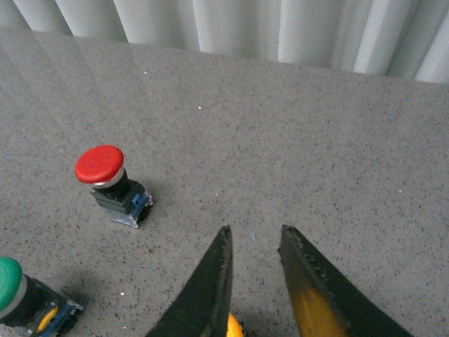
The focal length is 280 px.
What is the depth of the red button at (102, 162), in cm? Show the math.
True span ≈ 3.9 cm
Endpoints: (80, 180), (119, 149)
Span in pixels = √((119 − 80)² + (180 − 149)²) = 50 px
Distance from the camera = focal length × true span ÷ span in pixels = 280 × 3.9 ÷ 50 = 21.8 cm
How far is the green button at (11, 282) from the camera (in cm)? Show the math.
True span ≈ 2.7 cm
Endpoints: (11, 258), (11, 301)
Span in pixels = 301 − 258 = 43 px
Distance from the camera = focal length × true span ÷ span in pixels = 280 × 2.7 ÷ 43 = 17.6 cm
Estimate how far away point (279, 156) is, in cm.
31.0
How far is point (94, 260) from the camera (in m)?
0.248
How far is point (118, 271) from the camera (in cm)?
23.9
